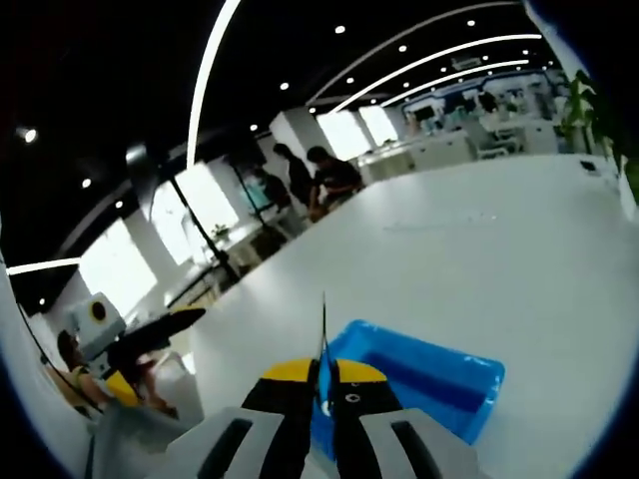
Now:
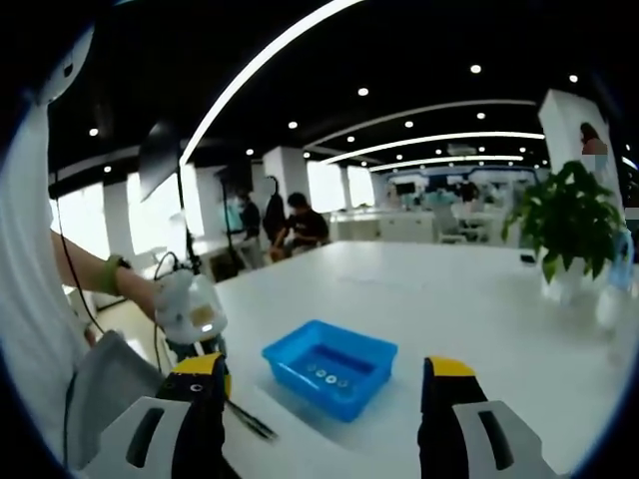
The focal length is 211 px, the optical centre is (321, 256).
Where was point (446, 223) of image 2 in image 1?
[480, 137]
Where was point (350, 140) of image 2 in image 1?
[350, 81]
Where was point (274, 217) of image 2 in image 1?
[298, 180]
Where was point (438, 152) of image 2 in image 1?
[444, 69]
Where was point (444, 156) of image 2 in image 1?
[451, 72]
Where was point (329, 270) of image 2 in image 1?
[372, 221]
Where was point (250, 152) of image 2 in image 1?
[253, 127]
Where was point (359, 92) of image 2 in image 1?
[336, 31]
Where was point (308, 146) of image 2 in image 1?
[310, 101]
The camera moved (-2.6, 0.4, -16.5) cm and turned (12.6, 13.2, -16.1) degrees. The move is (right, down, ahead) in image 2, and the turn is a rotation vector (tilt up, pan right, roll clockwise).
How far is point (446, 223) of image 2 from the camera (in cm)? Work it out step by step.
Match in image 1: (480, 137)
Lens distortion: too large to triangulate
Depth by eye ≈ 186.0 cm
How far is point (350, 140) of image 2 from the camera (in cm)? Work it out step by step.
Match in image 1: (350, 81)
Lens distortion: too large to triangulate
Depth by eye ≈ 444.8 cm
